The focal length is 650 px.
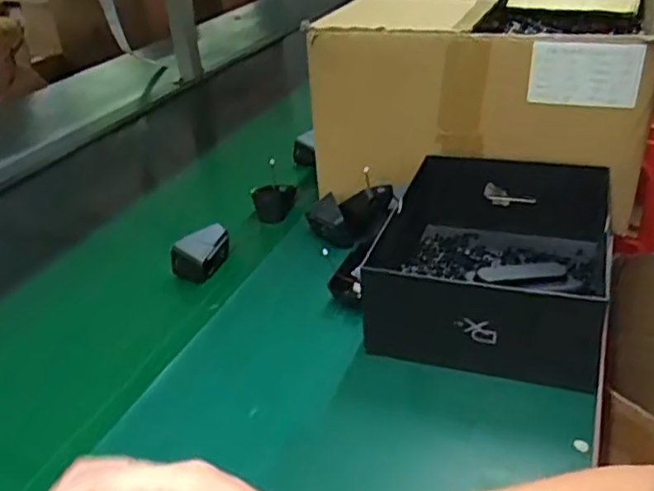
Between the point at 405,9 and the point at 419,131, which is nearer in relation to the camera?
the point at 419,131

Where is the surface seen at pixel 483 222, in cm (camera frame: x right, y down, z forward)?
(17.5, -2.5, 72.2)

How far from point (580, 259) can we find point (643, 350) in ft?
1.668

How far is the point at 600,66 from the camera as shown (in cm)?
61.2

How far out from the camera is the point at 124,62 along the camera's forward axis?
167.5cm

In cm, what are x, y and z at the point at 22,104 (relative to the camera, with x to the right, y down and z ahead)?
(-103.7, -48.0, 220.0)

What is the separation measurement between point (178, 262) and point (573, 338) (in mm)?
409

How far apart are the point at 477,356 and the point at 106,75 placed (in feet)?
4.845

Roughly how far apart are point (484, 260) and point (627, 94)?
0.687 ft

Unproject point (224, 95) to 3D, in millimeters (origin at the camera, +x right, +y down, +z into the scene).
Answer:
(-240, -350, 1506)

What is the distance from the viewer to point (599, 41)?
614 mm

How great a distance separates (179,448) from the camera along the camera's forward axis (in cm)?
49.6

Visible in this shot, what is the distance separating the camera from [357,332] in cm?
57.1

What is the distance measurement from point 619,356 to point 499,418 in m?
0.672

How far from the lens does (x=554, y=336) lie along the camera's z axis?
48.5 cm

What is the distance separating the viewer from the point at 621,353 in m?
1.059

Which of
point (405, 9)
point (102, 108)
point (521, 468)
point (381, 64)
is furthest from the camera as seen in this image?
point (102, 108)

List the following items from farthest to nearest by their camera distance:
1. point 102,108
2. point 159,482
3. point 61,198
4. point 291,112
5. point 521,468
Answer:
point 102,108 > point 291,112 > point 61,198 > point 521,468 > point 159,482

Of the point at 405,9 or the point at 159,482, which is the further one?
the point at 405,9

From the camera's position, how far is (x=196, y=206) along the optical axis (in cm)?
157.5

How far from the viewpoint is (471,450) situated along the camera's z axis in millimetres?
481

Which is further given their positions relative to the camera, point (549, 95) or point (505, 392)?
point (549, 95)

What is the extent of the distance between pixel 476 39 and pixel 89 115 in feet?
4.690
